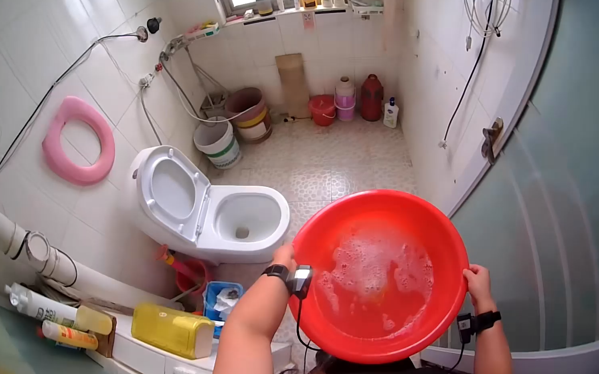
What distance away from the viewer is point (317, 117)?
1.932m

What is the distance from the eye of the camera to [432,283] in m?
0.618

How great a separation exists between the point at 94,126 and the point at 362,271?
3.910 feet

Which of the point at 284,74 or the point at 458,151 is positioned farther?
the point at 284,74

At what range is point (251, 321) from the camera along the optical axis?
331mm

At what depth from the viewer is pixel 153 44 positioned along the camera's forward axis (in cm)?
117.1

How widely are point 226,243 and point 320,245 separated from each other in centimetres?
65.9

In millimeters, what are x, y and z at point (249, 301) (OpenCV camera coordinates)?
(-79, 188, 364)

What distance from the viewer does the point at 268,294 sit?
38.8cm

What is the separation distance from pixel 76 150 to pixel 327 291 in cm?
111.7

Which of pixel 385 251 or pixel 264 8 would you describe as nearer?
pixel 385 251

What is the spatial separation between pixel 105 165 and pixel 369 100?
179.4 cm

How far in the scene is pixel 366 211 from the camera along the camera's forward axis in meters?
0.734

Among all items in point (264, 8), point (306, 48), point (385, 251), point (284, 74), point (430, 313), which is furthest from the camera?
point (284, 74)

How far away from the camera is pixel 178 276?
4.286 ft

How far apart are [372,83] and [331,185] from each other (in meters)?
0.836

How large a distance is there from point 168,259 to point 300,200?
3.007 ft

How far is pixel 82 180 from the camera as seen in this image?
0.743 meters

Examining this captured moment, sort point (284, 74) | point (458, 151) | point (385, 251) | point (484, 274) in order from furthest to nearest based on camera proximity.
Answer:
1. point (284, 74)
2. point (458, 151)
3. point (385, 251)
4. point (484, 274)

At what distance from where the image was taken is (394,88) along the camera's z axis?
5.556 feet

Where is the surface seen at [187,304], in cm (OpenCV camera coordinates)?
(-73.4, 79.7, 138.9)

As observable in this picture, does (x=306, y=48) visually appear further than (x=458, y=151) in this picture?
Yes

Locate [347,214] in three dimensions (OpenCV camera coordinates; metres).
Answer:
(0.146, 0.083, 0.734)
